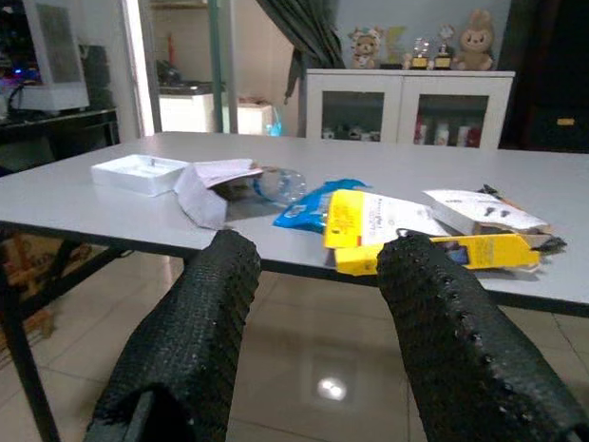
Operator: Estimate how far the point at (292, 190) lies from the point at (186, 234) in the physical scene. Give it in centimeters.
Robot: Roughly 15.7cm in a straight line.
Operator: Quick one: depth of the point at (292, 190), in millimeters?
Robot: Around 530mm.
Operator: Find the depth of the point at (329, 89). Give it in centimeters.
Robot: 137.2cm from the camera.
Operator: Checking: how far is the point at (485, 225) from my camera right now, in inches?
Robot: Its depth is about 14.5in.
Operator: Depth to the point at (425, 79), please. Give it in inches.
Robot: About 50.1in.
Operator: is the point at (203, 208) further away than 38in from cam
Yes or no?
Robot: No.
